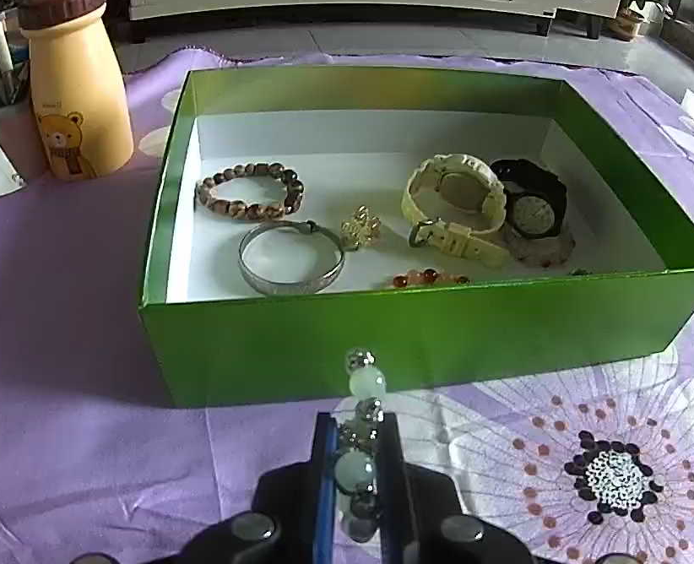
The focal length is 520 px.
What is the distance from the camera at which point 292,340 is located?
200 mm

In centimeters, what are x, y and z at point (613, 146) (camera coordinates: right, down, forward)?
(17.5, -9.1, 30.3)

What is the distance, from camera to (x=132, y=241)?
11.84 inches

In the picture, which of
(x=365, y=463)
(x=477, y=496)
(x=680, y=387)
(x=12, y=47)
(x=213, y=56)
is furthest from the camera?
(x=213, y=56)

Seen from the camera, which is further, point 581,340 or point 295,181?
point 295,181

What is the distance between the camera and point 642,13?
7.022 ft

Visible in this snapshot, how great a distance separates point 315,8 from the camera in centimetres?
170.7

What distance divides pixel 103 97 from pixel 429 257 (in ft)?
0.805

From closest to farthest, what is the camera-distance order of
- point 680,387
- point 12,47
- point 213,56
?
point 680,387, point 12,47, point 213,56

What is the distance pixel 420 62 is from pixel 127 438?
0.469 metres

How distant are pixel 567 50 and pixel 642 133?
175.9 cm

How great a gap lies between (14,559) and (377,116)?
34.6cm

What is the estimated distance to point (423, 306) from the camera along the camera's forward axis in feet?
0.641

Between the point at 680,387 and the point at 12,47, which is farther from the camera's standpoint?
the point at 12,47

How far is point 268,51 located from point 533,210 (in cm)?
148.7

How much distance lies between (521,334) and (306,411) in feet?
0.339

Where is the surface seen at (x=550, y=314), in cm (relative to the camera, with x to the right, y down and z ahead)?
(8.9, 1.4, 21.5)

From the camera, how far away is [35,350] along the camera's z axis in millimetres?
238

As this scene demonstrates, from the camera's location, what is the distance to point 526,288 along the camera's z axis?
19.7 cm

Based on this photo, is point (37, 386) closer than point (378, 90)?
Yes

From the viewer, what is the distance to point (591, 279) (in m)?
0.202

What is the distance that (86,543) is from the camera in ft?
0.582

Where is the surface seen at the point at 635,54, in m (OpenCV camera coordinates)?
(1.372, -1.099, 2.034)
